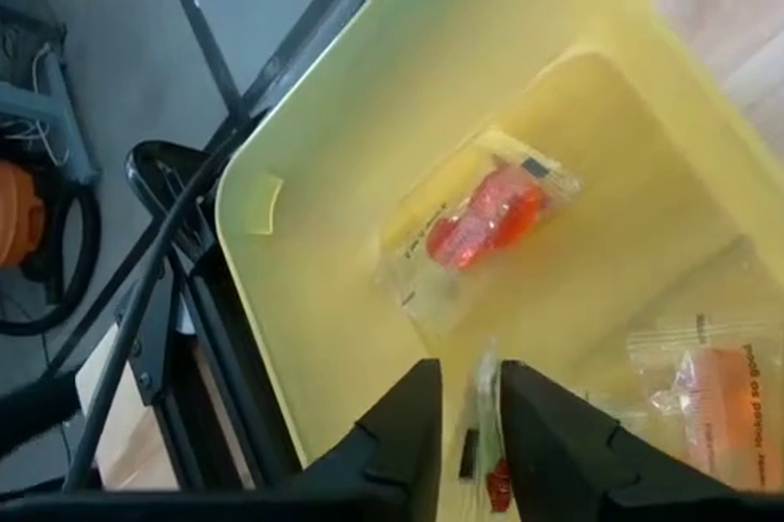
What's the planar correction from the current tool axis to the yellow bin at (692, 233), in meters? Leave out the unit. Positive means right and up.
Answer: 0.065, 0.021
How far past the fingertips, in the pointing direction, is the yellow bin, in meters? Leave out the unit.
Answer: 0.045
